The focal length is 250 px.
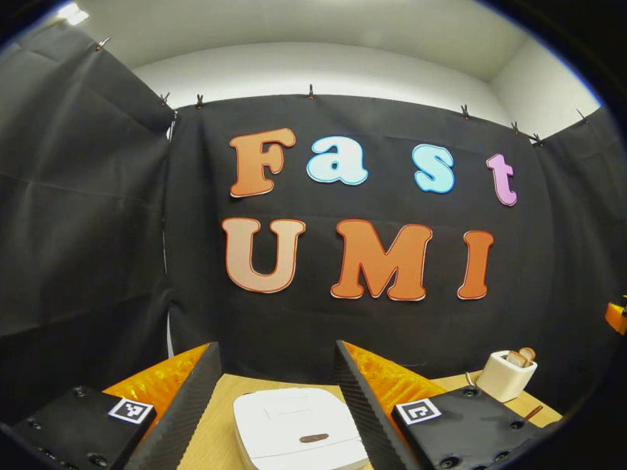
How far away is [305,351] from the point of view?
33.63 inches

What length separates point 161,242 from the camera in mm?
854

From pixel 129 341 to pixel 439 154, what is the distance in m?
1.398

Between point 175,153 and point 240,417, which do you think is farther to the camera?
point 175,153

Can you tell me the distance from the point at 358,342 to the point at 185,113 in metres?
1.394

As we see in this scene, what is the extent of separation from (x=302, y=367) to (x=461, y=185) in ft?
3.445

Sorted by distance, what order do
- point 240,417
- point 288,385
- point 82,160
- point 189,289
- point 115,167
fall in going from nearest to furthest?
point 240,417
point 82,160
point 115,167
point 288,385
point 189,289

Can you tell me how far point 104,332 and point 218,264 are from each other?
53.8cm

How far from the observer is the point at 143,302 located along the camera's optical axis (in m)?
0.679

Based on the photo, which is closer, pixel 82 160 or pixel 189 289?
pixel 82 160

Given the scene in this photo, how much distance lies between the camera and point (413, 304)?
0.838 metres

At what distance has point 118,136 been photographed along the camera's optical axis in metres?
0.563

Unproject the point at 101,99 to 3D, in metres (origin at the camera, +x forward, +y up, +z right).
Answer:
(0.428, 0.502, -0.617)

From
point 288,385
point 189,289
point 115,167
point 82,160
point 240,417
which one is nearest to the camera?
point 240,417

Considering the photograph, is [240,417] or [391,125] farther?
[391,125]

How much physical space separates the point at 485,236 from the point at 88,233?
4.483ft

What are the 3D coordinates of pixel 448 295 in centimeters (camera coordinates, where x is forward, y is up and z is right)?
(83.3, -25.1, 53.9)

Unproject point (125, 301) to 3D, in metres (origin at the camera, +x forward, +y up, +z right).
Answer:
(0.578, -0.235, -0.582)

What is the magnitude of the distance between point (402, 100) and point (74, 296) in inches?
58.41

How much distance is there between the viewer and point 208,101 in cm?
96.9

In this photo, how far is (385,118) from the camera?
913 mm

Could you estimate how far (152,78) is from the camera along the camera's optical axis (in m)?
0.928

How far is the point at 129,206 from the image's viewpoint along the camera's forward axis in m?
0.654
